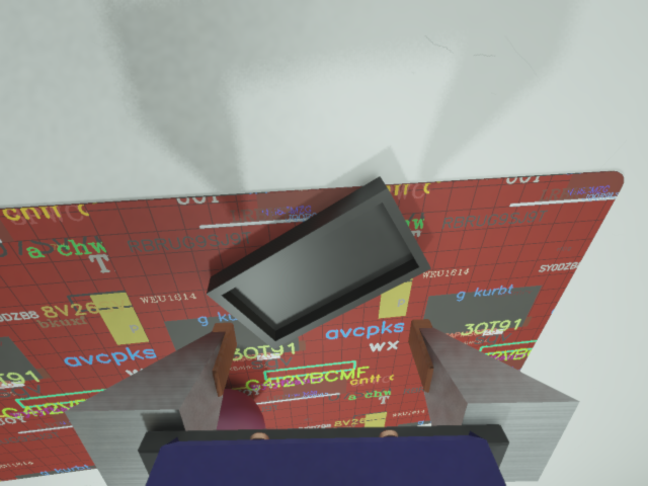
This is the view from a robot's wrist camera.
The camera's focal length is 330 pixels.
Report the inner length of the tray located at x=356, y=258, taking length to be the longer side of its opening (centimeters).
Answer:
About 9.2 centimetres
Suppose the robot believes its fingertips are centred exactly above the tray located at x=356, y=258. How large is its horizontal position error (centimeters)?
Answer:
About 0.4 centimetres
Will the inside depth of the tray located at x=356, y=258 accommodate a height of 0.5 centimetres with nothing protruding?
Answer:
Yes
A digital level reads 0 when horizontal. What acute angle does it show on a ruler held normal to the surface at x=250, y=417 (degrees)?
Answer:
About 1 deg
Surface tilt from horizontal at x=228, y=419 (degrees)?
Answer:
About 82 deg
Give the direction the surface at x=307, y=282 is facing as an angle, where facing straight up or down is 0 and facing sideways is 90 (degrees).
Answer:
About 0 deg
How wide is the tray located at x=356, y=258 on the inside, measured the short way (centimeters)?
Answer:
About 4.6 centimetres
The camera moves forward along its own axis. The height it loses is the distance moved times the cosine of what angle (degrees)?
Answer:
About 36 deg
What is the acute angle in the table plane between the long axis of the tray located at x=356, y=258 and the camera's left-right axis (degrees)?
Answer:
About 31 deg
